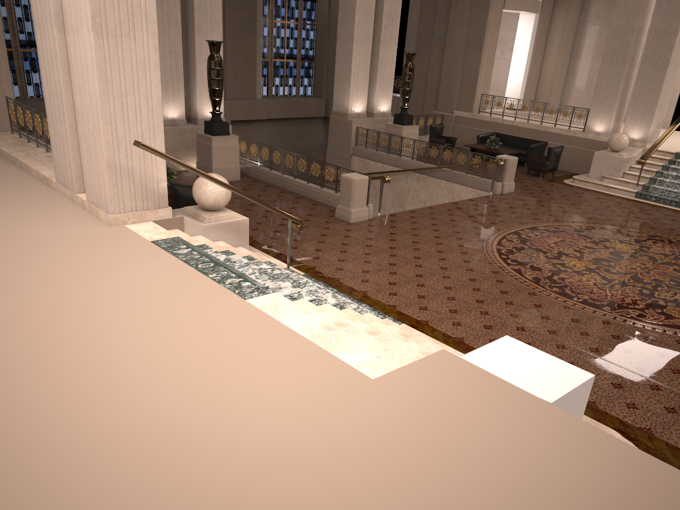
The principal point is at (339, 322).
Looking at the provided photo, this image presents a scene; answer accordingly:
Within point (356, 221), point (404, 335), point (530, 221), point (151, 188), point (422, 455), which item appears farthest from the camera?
point (530, 221)

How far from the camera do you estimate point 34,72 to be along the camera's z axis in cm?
1748

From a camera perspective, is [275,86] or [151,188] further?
[275,86]

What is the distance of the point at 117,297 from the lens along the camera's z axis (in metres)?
4.90

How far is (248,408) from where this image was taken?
359 centimetres

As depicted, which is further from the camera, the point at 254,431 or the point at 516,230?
the point at 516,230

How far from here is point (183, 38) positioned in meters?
13.2

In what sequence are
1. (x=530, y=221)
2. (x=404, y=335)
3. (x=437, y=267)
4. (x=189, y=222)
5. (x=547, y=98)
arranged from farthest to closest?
(x=547, y=98) → (x=530, y=221) → (x=437, y=267) → (x=189, y=222) → (x=404, y=335)

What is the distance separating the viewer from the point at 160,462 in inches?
122

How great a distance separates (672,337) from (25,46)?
60.6 ft

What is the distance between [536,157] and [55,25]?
41.1 feet

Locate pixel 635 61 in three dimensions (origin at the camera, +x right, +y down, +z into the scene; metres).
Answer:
(7.81, -6.88, 15.44)

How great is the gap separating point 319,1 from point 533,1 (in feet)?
26.5

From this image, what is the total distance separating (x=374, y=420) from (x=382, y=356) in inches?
32.3

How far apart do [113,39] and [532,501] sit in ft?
18.8

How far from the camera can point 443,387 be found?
3.97 metres

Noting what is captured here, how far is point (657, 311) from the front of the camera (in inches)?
314

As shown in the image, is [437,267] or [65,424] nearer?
[65,424]

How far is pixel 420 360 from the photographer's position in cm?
429

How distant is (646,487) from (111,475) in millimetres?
2844

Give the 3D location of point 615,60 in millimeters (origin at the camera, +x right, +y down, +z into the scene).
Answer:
(7248, -6867, 15369)

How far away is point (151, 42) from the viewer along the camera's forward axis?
20.1 ft

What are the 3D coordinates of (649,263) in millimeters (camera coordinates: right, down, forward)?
(5199, -990, 9839)
